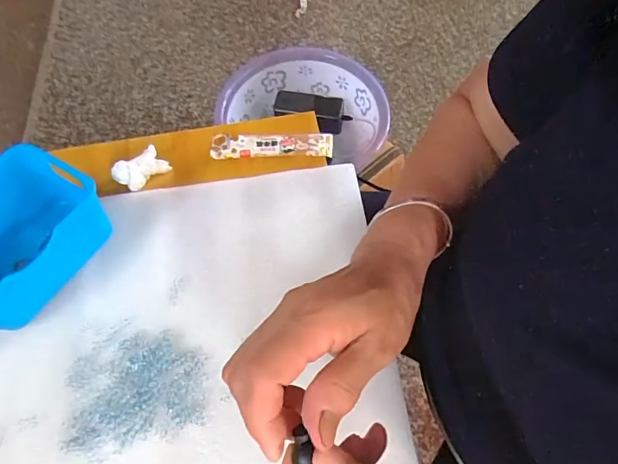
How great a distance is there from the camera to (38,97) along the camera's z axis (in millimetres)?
1183

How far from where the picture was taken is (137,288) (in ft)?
1.357

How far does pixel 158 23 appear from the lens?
1.287 meters

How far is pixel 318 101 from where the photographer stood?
839 millimetres

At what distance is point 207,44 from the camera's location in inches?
49.40

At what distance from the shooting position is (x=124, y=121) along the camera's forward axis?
3.837ft

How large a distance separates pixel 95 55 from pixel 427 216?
1.251 m

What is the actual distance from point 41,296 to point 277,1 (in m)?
1.192

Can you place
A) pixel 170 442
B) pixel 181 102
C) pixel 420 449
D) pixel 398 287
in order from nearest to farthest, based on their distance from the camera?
pixel 398 287 → pixel 170 442 → pixel 420 449 → pixel 181 102

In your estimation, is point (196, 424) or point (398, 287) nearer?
point (398, 287)

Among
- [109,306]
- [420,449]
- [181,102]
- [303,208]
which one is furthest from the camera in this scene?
[181,102]

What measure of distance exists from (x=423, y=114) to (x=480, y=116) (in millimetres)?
849

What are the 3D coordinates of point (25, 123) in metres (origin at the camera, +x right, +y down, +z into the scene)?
(-0.704, -0.272, 1.150)

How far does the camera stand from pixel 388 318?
226mm

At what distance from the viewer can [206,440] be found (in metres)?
0.352

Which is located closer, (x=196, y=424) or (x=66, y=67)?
(x=196, y=424)

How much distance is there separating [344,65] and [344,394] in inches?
28.00

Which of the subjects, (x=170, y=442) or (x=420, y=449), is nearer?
(x=170, y=442)

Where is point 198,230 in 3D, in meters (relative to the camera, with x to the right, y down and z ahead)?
(-0.107, -0.001, 0.437)

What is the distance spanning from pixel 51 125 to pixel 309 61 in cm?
74.2

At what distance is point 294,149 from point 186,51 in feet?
3.027

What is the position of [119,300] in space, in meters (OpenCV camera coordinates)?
(-0.170, 0.063, 0.408)

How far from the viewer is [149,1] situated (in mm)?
1312
